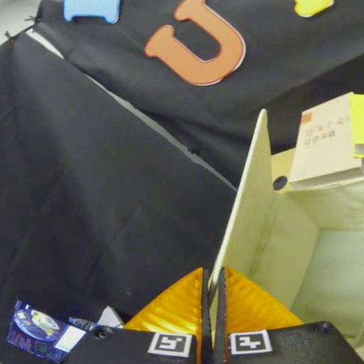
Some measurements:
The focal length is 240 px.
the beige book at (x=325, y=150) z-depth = 431 mm
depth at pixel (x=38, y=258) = 824 mm
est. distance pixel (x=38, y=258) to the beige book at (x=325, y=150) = 1099 mm
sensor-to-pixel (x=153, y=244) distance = 988 mm
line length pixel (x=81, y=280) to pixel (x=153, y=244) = 388 mm
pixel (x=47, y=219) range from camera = 851 mm
